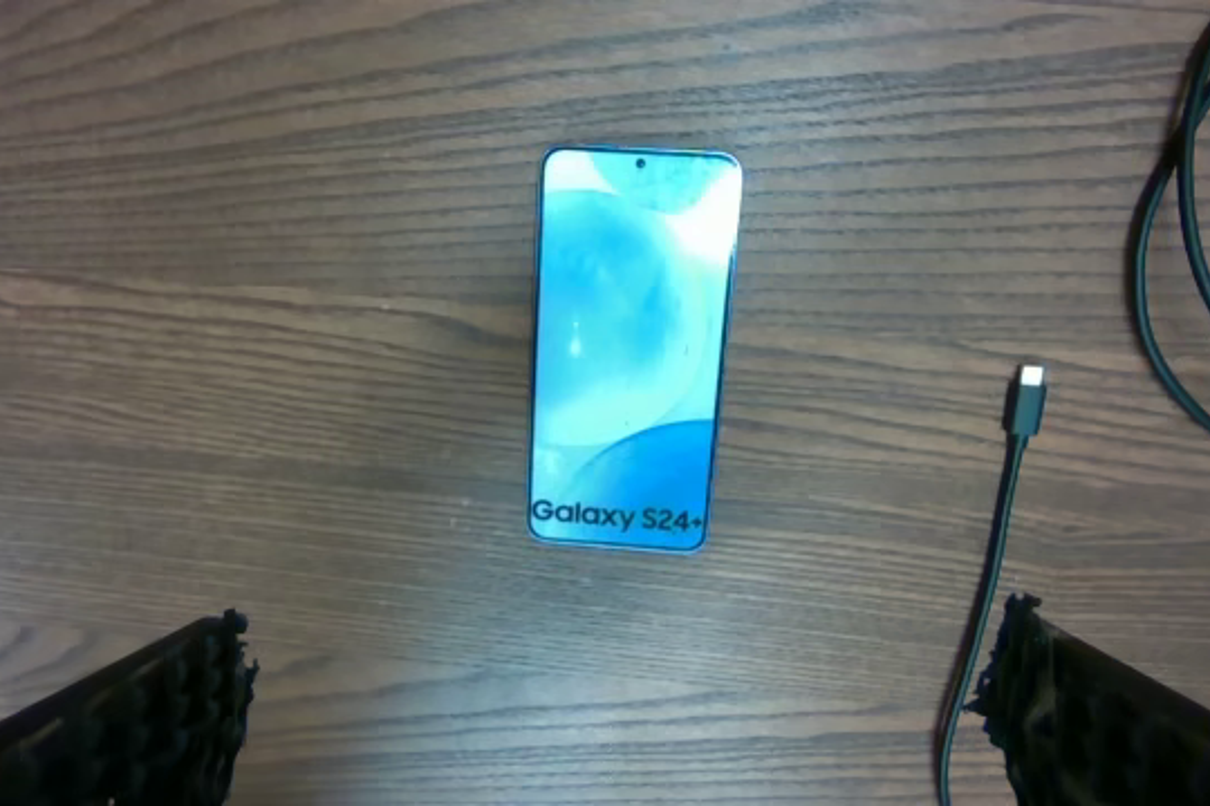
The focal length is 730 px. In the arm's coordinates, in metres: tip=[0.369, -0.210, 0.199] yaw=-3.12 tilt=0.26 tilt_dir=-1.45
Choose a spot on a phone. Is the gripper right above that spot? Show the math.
Phone: at (635, 202)
Going straight down, the gripper lands at: (607, 391)
Gap right in the picture ~ 0.010 m
Gap up in the picture ~ 0.072 m
Picture right, in the arm's axes = (cos(yaw), sin(yaw)) = (cos(-3.12), sin(-3.12)) = (-1.000, -0.022)
Picture up, in the arm's axes = (-sin(yaw), cos(yaw)) = (0.022, -1.000)
Move = gap right * picture right + gap up * picture up = 0.010 * (-1.000, -0.022) + 0.072 * (0.022, -1.000) = (-0.008, -0.072) m
New position = tip + move = (0.369, -0.210) + (-0.008, -0.072) = (0.361, -0.282) m
Distance to move = sqrt((-0.008)**2 + (-0.072)**2) = 0.072 m
Lined up (within 0.02 m)? 0.072 >= 0.02, so no
